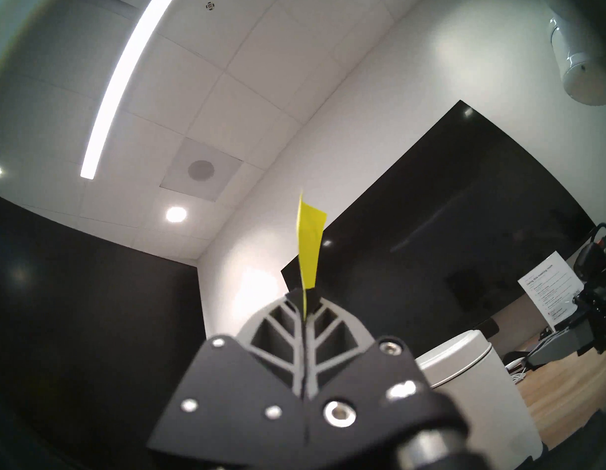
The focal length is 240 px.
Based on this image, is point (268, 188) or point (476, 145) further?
point (268, 188)

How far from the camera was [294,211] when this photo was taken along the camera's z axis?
2125 millimetres

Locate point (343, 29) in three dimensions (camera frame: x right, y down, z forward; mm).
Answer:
(316, -1606, 1662)

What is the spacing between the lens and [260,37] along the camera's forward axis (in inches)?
60.03

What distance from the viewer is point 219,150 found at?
213.9cm

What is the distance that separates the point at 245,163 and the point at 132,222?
1.367m

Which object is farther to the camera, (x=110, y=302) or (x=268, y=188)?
(x=268, y=188)

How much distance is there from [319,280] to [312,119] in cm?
149.5

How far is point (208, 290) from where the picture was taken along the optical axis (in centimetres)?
292.5

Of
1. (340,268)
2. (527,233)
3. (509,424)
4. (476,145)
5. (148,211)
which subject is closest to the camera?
(509,424)

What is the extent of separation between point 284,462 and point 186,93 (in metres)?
2.132

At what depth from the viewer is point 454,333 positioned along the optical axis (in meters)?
1.070

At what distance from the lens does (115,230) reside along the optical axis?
236.9 cm

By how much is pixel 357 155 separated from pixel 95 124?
191.6 cm

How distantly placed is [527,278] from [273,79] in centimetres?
208.3

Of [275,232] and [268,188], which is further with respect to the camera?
[268,188]

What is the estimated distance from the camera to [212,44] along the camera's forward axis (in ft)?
4.756

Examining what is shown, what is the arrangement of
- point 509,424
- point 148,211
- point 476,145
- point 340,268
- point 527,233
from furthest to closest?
point 148,211
point 340,268
point 476,145
point 527,233
point 509,424

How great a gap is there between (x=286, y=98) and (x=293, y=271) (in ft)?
4.807

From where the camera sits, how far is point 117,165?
185.2 cm

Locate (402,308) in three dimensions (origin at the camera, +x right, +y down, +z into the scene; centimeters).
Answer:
(53.3, 39.3, 125.8)

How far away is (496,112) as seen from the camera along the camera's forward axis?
1.150 meters

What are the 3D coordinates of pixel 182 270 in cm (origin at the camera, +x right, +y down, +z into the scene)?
(-22.0, 6.5, 42.9)
